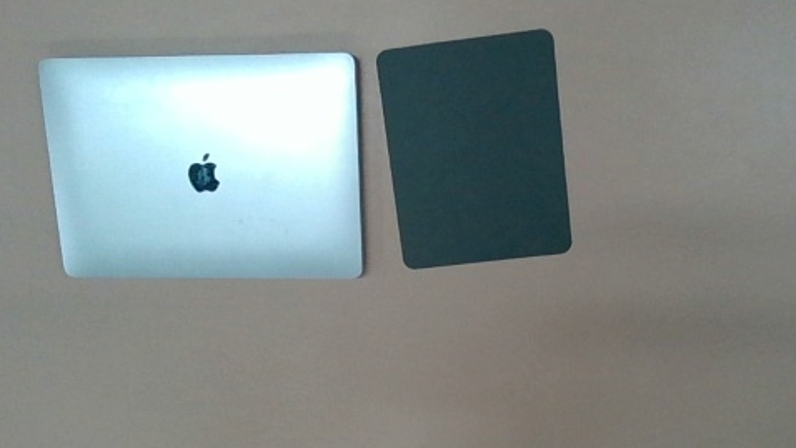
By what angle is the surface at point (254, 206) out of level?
2 degrees.
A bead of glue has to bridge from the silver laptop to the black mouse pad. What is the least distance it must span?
21 millimetres.
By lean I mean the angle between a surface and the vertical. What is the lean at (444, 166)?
89 degrees.
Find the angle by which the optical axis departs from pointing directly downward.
11 degrees.
